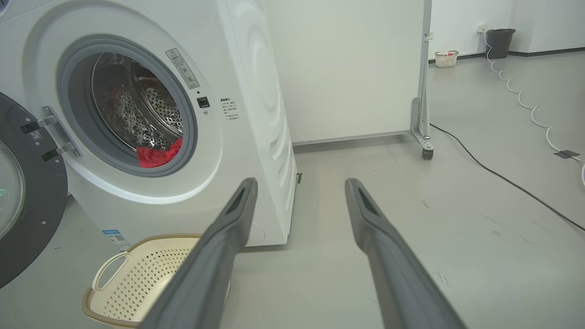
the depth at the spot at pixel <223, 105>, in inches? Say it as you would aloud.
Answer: Seventeen inches.
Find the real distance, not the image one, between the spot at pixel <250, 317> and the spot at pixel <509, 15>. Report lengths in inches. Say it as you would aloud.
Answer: One hundred thirty-seven inches.
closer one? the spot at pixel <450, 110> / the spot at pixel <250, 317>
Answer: The spot at pixel <250, 317>.
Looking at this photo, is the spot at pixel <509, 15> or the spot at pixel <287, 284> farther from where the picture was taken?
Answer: The spot at pixel <509, 15>.
